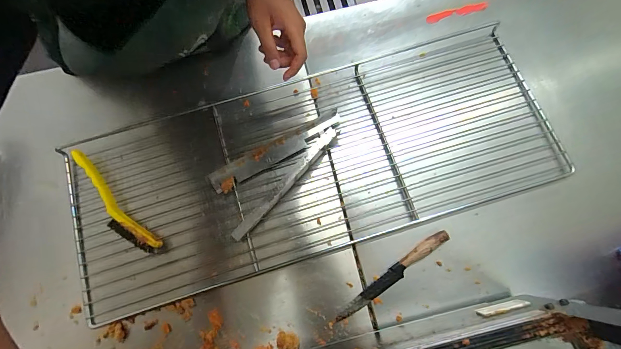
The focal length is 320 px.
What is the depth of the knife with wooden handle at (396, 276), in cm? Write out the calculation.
Edge pixels: (334, 321), (446, 231)
Real size across the view ≈ 22.2 cm
Size in the image = √((446 - 334)² + (321 - 231)²) = 144 px
Depth = focal length · real size / size in the image = 320 · 22.2 / 144 = 49.3 cm
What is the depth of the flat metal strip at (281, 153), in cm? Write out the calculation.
Edge pixels: (211, 185), (339, 116)
Real size across the view ≈ 25.3 cm
Size in the image = √((339 - 211)² + (185 - 116)²) = 145 px
Depth = focal length · real size / size in the image = 320 · 25.3 / 145 = 55.8 cm
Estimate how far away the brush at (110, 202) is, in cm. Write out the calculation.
Edge pixels: (70, 152), (162, 252)
Real size across the view ≈ 22.6 cm
Size in the image = √((162 - 70)² + (252 - 152)²) = 136 px
Depth = focal length · real size / size in the image = 320 · 22.6 / 136 = 53.2 cm
